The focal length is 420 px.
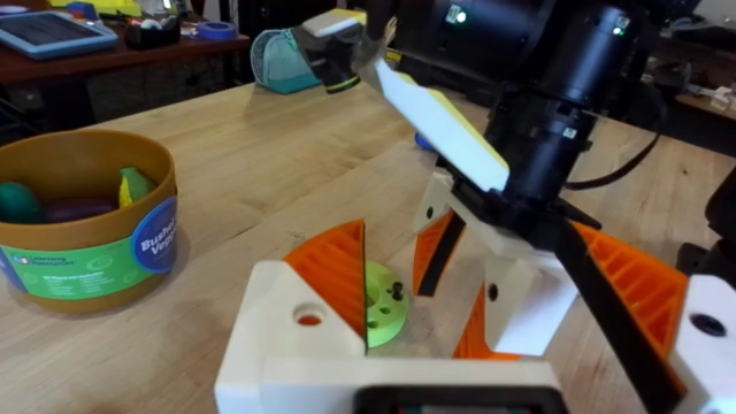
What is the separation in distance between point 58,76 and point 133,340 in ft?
3.637

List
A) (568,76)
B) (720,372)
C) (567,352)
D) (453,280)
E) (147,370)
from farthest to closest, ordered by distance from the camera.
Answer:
(453,280), (567,352), (147,370), (568,76), (720,372)

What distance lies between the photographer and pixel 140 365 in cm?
30.4

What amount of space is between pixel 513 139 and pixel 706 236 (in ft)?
1.517

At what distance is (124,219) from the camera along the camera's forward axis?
29.4 cm

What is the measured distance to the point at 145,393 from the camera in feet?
0.945

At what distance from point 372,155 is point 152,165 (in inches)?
11.90

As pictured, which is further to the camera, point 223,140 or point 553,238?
point 223,140

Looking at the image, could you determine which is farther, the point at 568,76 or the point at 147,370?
the point at 147,370

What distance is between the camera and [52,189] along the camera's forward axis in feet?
1.184

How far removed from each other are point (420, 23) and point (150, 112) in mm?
552

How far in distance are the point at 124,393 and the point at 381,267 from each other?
0.717 feet

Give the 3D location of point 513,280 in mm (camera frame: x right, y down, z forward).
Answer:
(79, 36, 221)

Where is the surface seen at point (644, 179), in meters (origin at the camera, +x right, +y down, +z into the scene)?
(0.427, -0.048, 0.638)

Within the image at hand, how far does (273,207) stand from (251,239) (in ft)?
0.191

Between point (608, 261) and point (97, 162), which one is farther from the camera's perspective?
point (97, 162)

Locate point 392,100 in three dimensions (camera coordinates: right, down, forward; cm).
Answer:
(1.3, -5.3, 20.0)

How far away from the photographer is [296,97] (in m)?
0.741

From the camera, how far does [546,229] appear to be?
22.4 centimetres

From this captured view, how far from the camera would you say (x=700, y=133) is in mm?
1380

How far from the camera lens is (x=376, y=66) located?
0.192 m

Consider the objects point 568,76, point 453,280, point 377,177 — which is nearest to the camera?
point 568,76

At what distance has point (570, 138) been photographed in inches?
9.12
